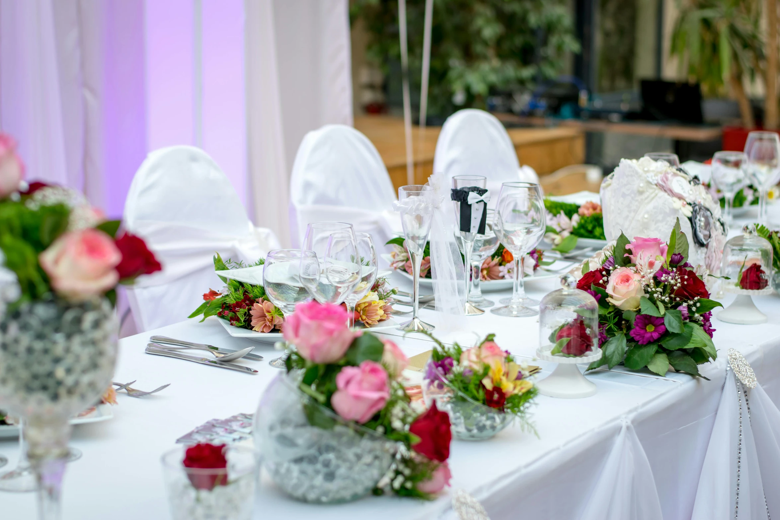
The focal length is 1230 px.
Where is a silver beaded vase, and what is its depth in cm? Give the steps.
Pixel: (317, 447)
Edges: (257, 407), (376, 485)
Apparent size = √((376 - 257)² + (485 - 407)²) = 142 px
Actual size ≈ 15.1 cm
Distance from the camera = focal length × actual size / apparent size = 1230 × 15.1 / 142 = 130.8 cm
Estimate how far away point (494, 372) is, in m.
1.451
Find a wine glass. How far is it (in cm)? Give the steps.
Pixel: (415, 240)
Edges: (415, 184), (415, 331)
Apparent size = 331 - 184 = 147 px
Actual size ≈ 21.9 cm
Distance from the camera = focal length × actual size / apparent size = 1230 × 21.9 / 147 = 183.2 cm
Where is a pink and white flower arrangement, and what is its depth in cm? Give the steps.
Pixel: (368, 393)
Edges: (295, 310), (448, 483)
Apparent size = √((448 - 295)² + (483 - 310)²) = 231 px
Actual size ≈ 24.7 cm
Distance from the camera = focal length × actual size / apparent size = 1230 × 24.7 / 231 = 131.5 cm
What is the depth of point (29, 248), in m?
1.161
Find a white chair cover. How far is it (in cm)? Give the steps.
Pixel: (186, 231)
Edges: (173, 322), (196, 149)
Apparent size = √((196 - 173)² + (322 - 149)²) = 175 px
Actual size ≈ 36.4 cm
Distance from the camera = focal length × actual size / apparent size = 1230 × 36.4 / 175 = 255.8 cm
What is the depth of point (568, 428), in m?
1.533
